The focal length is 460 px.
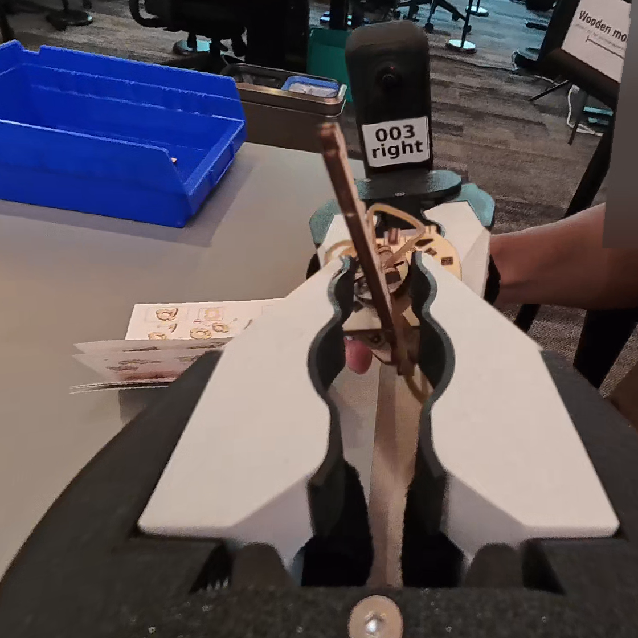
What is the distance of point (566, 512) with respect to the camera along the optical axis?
62 millimetres

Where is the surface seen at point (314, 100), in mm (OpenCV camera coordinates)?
(-1, -723, 1509)

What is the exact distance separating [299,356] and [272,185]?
22.18 inches

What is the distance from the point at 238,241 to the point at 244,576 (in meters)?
0.50

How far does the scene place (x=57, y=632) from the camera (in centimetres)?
5.8

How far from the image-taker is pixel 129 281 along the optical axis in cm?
48.3

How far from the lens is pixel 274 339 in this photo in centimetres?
10.1

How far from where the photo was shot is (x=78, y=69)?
639 millimetres

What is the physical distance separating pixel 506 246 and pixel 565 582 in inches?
14.44

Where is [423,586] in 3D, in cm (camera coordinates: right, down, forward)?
(6.9, 17.0, 29.0)

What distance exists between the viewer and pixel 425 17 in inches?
151.84

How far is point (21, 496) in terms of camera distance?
1.098ft

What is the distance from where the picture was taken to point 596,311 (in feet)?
1.44

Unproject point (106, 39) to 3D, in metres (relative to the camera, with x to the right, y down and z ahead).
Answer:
(-1.181, -1.611, 2.797)

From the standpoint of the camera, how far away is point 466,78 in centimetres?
294.5
